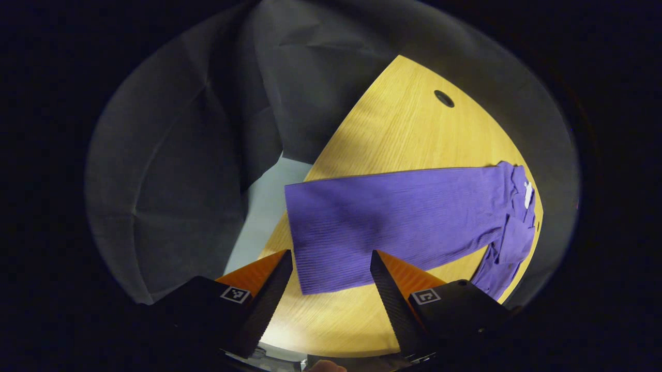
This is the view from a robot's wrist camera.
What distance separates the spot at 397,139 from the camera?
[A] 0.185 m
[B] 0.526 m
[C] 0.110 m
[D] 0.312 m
A

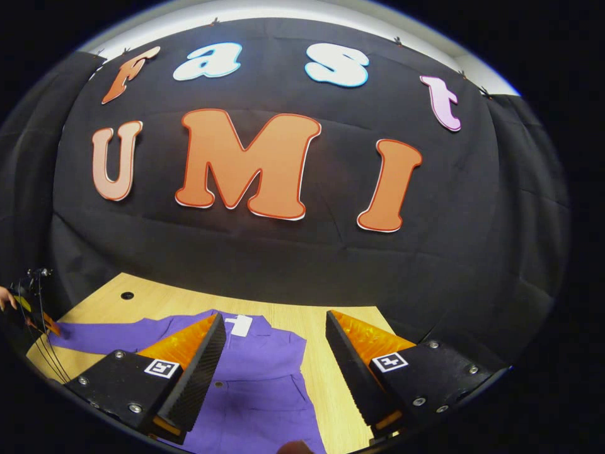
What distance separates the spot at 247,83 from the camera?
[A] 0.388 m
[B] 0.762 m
A

